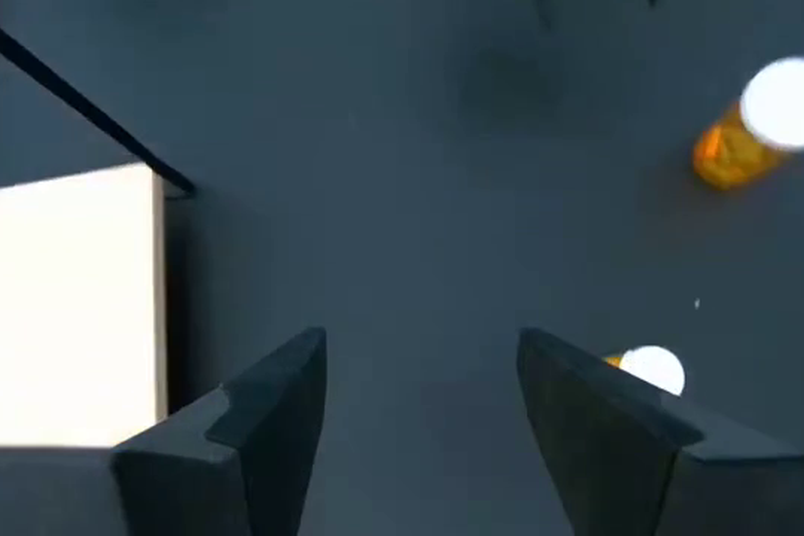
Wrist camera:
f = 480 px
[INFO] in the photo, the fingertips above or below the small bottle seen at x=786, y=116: Below.
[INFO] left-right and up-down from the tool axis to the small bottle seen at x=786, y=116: 195 mm to the right / 48 mm up.
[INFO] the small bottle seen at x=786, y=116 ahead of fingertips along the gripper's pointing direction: 156 mm.
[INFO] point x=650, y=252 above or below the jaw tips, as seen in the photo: Above.
